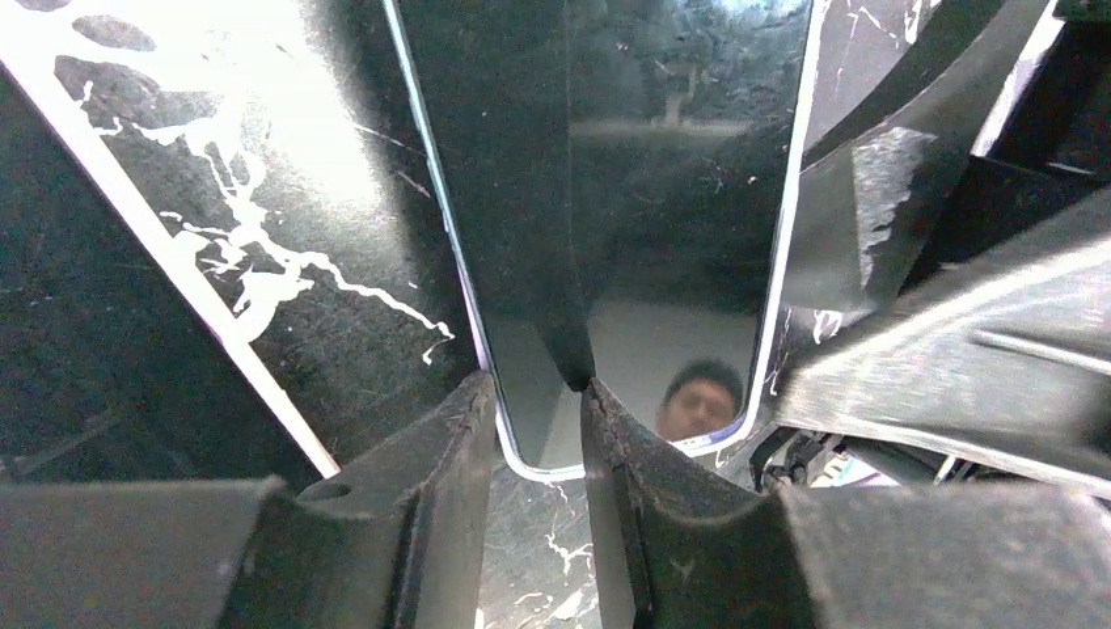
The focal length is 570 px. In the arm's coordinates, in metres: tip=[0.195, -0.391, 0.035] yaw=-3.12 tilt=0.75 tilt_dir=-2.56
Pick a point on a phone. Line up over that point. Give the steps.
Phone: pixel (611, 114)
Where the gripper would land: (536, 387)
Gap right in the image ~ 0.012 m
Gap up in the image ~ 0.069 m
Image right, in the arm's axes = (cos(yaw), sin(yaw)) = (cos(-3.12), sin(-3.12)) = (-1.000, -0.022)
Image up, in the arm's axes = (-sin(yaw), cos(yaw)) = (0.022, -1.000)
Move = gap right * image right + gap up * image up = 0.012 * (-1.000, -0.022) + 0.069 * (0.022, -1.000) = (-0.010, -0.069) m
New position = tip + move = (0.195, -0.391) + (-0.010, -0.069) = (0.185, -0.460) m
Length of the move = sqrt((-0.010)**2 + (-0.069)**2) = 0.070 m
Lined up to begin with (within 0.02 m)? 0.070 >= 0.02, so no
